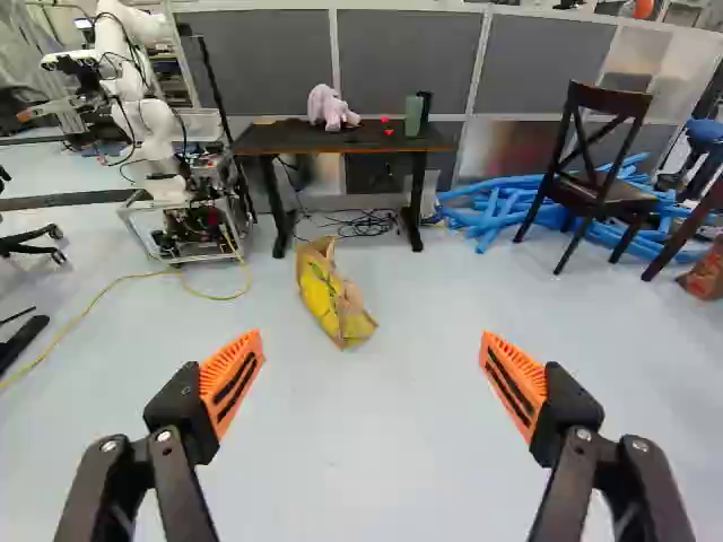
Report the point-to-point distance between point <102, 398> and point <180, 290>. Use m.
0.60
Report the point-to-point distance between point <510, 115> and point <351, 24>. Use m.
1.16
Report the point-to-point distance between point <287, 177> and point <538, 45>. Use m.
1.79
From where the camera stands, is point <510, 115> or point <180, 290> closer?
point <180, 290>
